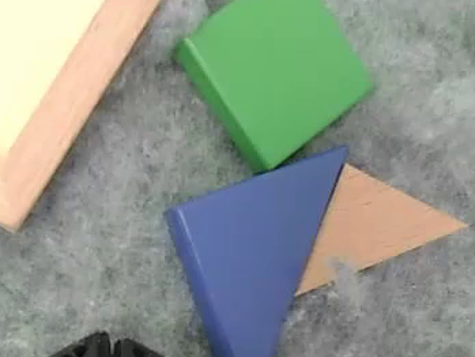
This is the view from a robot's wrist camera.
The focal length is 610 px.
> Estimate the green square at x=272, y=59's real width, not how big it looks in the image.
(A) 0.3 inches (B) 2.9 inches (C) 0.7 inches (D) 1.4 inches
D
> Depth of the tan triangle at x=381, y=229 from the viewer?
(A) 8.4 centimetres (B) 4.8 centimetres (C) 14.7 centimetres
C
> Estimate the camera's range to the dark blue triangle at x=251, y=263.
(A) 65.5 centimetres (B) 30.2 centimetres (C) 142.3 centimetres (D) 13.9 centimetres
D
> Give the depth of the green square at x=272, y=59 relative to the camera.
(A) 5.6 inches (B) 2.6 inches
A
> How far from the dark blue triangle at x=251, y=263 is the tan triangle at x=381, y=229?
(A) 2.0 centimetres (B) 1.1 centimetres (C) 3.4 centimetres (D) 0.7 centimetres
C
